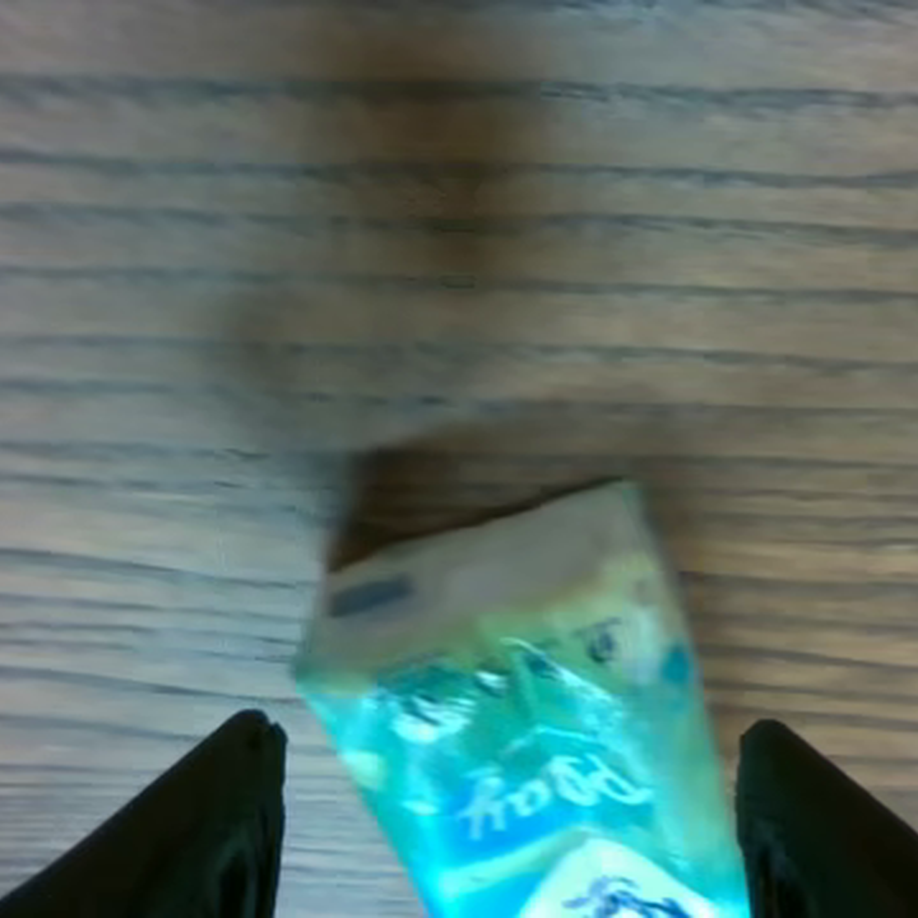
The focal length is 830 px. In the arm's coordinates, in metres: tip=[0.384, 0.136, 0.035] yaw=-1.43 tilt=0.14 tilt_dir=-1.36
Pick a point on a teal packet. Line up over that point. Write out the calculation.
Teal packet: at (498, 674)
Spot straight below the gripper: (522, 708)
Error right in the picture ≈ -0.003 m
Error up in the picture ≈ 0.005 m
Picture right, in the arm's axes = (cos(yaw), sin(yaw)) = (cos(-1.43), sin(-1.43)) = (0.140, -0.990)
Picture up, in the arm's axes = (-sin(yaw), cos(yaw)) = (0.990, 0.140)
Move = error right × picture right + error up × picture up = -0.003 × (0.140, -0.990) + 0.005 × (0.990, 0.140) = (0.005, 0.004) m
Goal = tip + move = (0.384, 0.136) + (0.005, 0.004) = (0.389, 0.140) m
Distance to move = √(0.005² + 0.004²) = 0.006 m
Already lined up (within 0.02 m)? 0.006 < 0.02, so yes
